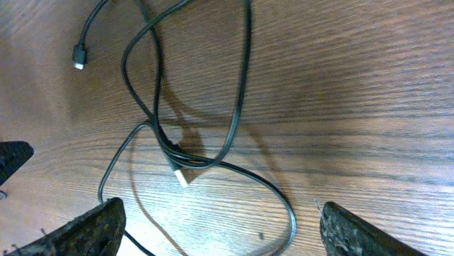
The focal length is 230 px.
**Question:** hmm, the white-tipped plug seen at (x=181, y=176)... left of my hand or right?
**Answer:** Hmm, left.

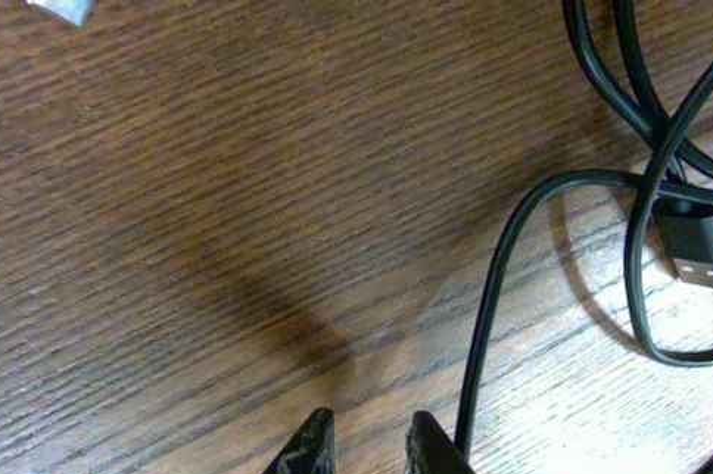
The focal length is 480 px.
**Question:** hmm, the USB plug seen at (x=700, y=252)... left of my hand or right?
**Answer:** Hmm, right.

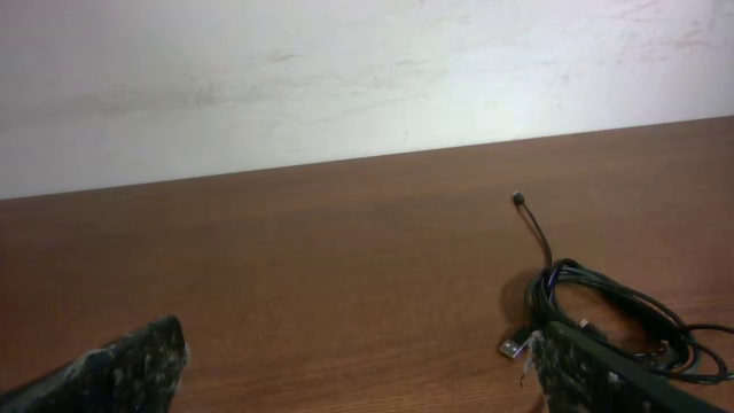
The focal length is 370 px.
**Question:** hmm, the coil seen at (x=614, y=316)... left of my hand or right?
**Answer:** Hmm, right.

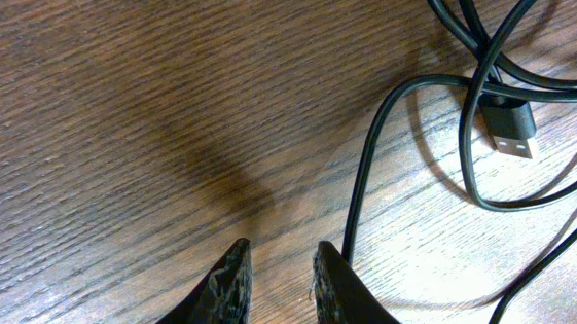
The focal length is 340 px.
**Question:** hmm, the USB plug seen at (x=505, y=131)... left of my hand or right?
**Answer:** Hmm, right.

